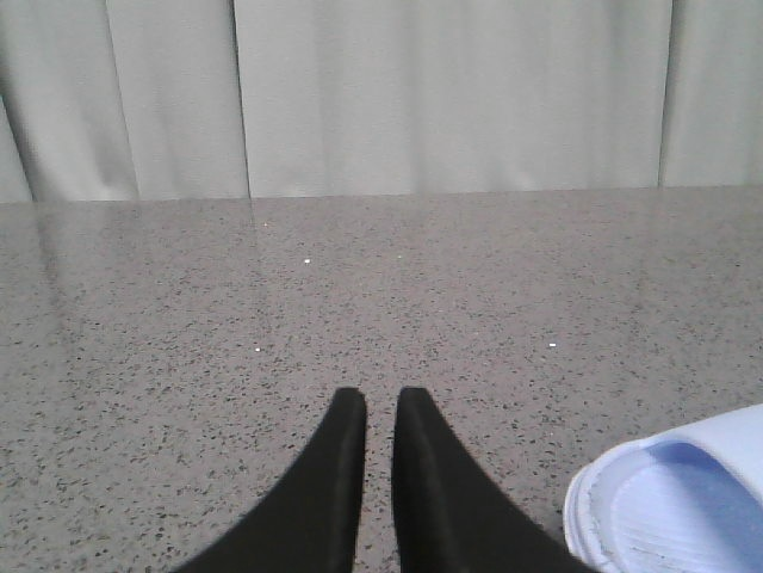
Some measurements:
My fingers reach the slipper @ x=671, y=500 once I move 9.9 centimetres to the right, 7.3 centimetres down and 6.0 centimetres forward.
